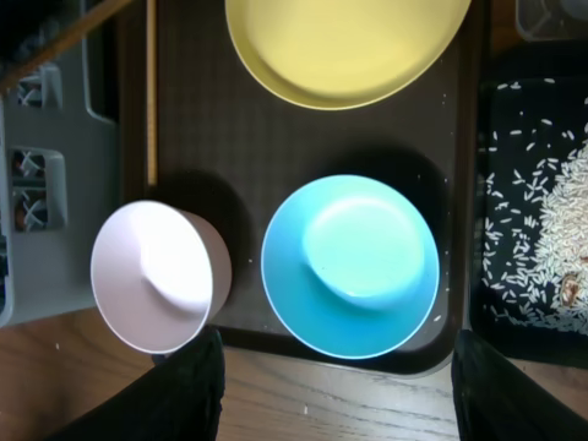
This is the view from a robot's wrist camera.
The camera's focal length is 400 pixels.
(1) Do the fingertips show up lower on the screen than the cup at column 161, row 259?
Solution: Yes.
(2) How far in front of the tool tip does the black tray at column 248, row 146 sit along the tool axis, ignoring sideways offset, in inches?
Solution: Something like 9.9 inches.
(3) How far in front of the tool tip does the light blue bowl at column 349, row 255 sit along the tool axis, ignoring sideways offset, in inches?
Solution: Something like 7.5 inches.
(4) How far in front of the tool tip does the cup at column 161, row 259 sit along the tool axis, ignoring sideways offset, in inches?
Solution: Something like 9.4 inches.
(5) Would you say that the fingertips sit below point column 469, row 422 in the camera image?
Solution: No.
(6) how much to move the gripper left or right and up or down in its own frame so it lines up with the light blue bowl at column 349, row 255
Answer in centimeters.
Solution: It's 1.1 centimeters right and 7.8 centimeters down in the gripper's frame.
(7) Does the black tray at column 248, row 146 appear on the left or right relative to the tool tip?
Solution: Left, that's it.
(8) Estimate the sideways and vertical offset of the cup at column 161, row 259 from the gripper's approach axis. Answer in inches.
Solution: Aligning the claw with the cup at column 161, row 259 in the gripper's frame takes 6.2 inches left and 4.4 inches down.
